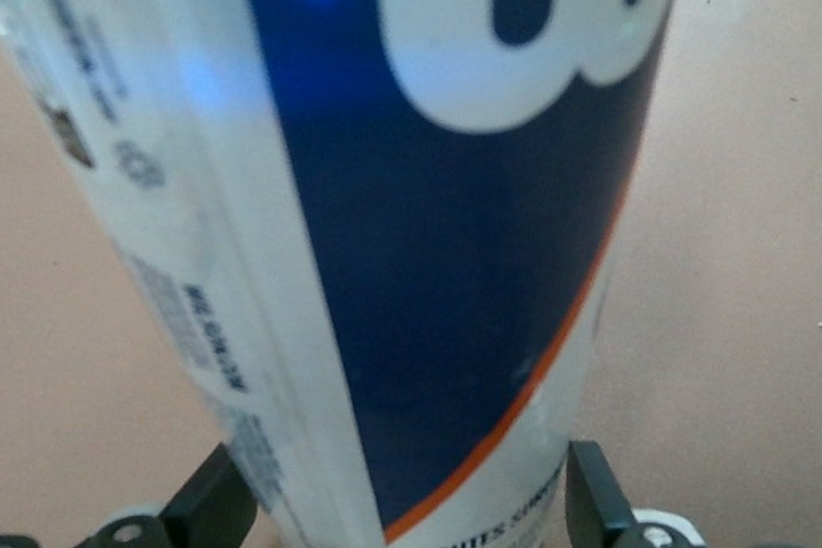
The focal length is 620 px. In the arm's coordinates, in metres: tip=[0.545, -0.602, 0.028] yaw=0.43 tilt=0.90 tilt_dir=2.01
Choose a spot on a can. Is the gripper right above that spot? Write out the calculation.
Can: at (340, 93)
Going straight down, the gripper lands at: (418, 529)
Offset right in the image ≈ 0.003 m
Offset up in the image ≈ -0.023 m, ignoring height (the point only appears above the landing spot because of the viewpoint)
Image right, in the arm's axes = (cos(yaw), sin(yaw)) = (cos(0.43), sin(0.43)) = (0.909, 0.417)
Image up, in the arm's axes = (-sin(yaw), cos(yaw)) = (-0.417, 0.909)
Move = offset right · image right + offset up · image up = 0.003 · (0.909, 0.417) + (-0.023) · (-0.417, 0.909) = (0.012, -0.020) m
Target = tip + move = (0.545, -0.602) + (0.012, -0.020) = (0.557, -0.622) m
Length of the move = √(0.012² + (-0.020)²) = 0.023 m
Lined up (within 0.02 m)? 0.023 ≥ 0.02, so no
